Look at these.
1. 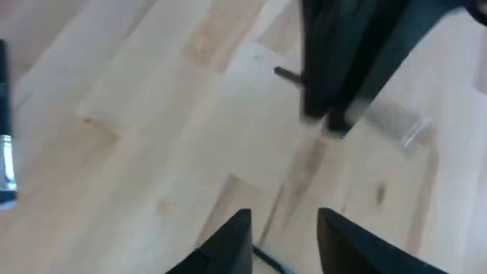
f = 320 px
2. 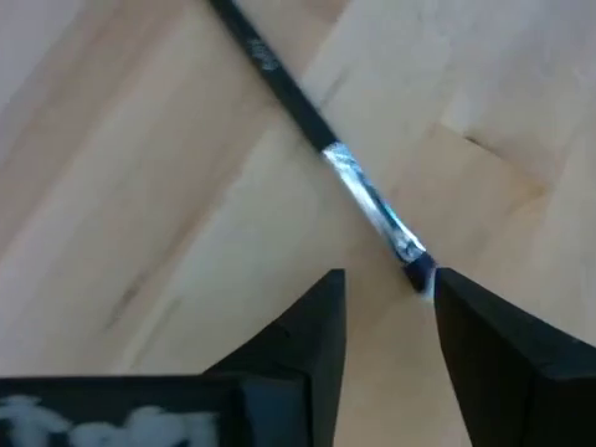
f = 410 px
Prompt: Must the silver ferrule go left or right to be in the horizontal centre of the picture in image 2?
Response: Left

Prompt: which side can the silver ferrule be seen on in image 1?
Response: Left

